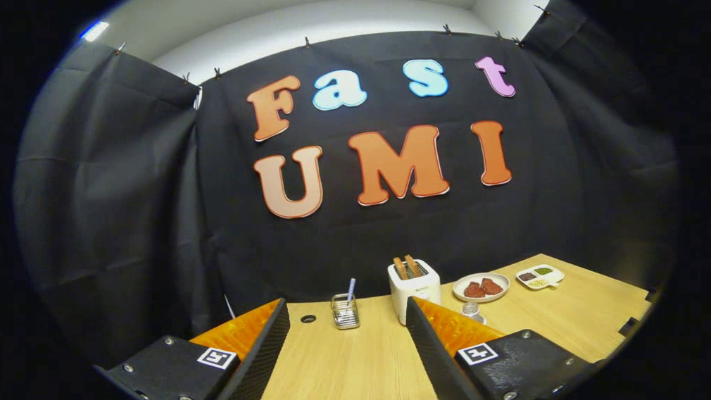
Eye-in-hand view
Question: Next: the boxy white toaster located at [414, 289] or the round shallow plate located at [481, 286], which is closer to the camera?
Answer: In this photo, of the boxy white toaster located at [414, 289] and the round shallow plate located at [481, 286], the one closer to the camera is the boxy white toaster.

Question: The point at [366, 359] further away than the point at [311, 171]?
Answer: no

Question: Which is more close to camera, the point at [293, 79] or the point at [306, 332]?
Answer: Of the point at [293, 79] and the point at [306, 332], the camera is closer to the point at [306, 332].

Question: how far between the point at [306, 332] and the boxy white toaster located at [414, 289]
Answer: The point at [306, 332] and the boxy white toaster located at [414, 289] are 35.2 centimetres apart.

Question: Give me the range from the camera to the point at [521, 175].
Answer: Judging by eye, the point at [521, 175] is 78.3 centimetres from the camera.

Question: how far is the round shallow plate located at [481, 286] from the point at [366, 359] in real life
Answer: The real-world distance between the point at [366, 359] and the round shallow plate located at [481, 286] is approximately 43.6 centimetres.

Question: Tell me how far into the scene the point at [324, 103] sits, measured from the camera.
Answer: In camera coordinates, the point at [324, 103] has a depth of 84.1 centimetres.

